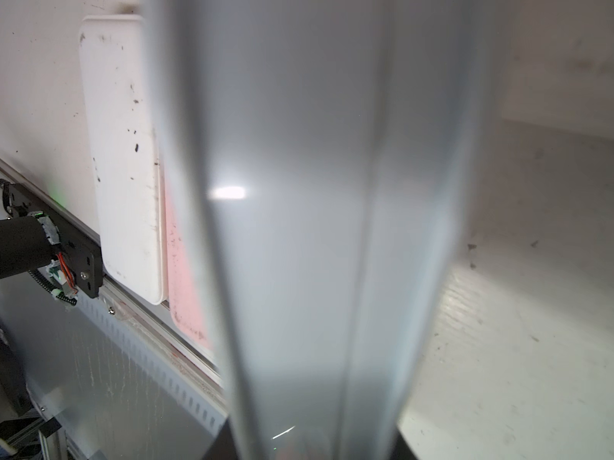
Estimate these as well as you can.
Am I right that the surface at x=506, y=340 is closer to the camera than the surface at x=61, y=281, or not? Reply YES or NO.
YES
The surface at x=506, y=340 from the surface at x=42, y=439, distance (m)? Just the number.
0.843
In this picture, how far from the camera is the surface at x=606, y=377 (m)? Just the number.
0.120
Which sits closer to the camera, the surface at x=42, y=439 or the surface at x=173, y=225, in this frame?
surface at x=173, y=225
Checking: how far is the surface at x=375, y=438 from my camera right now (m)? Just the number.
0.062
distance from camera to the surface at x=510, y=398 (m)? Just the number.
0.141
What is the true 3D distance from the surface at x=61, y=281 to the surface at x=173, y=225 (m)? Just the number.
0.321
